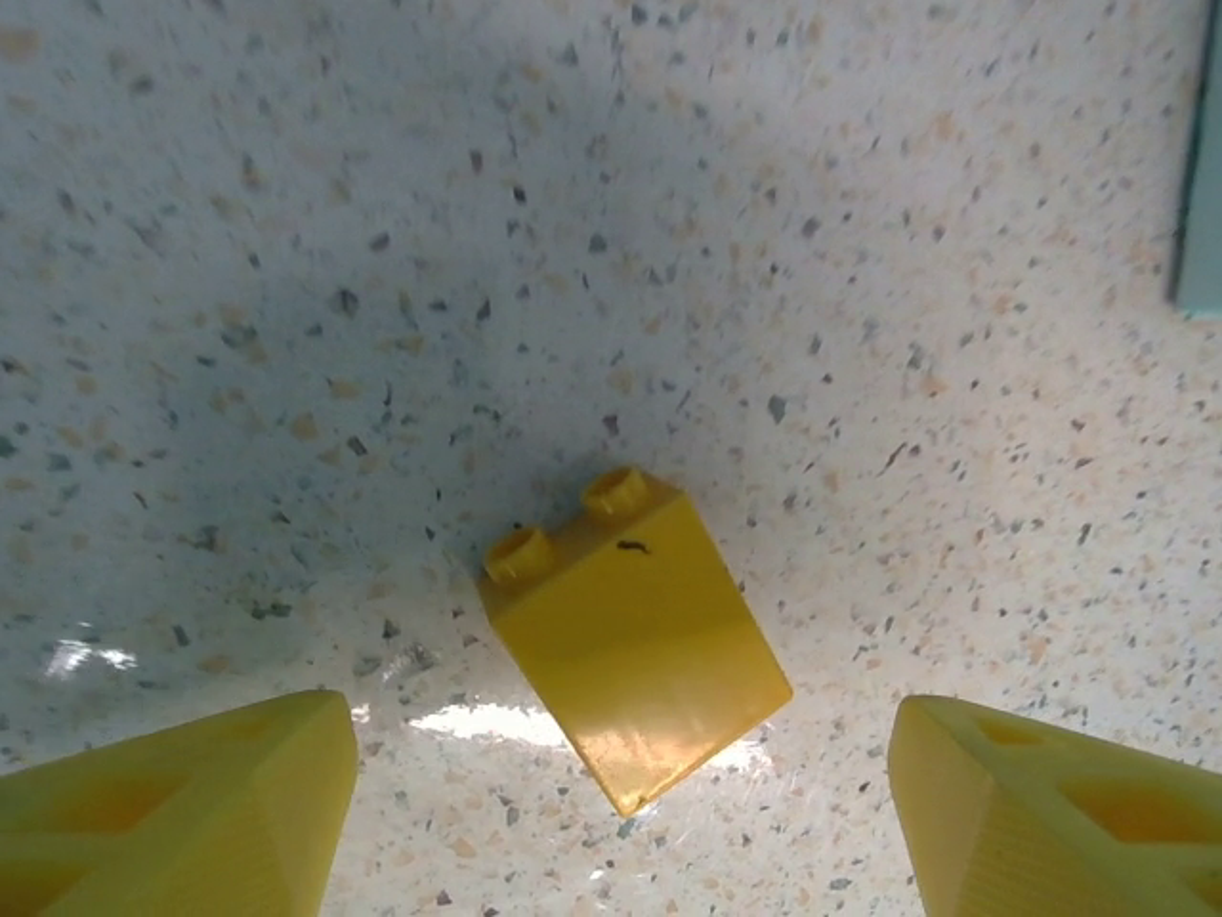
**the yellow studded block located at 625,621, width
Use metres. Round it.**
0.03 m.

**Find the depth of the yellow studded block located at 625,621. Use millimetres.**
102 mm.

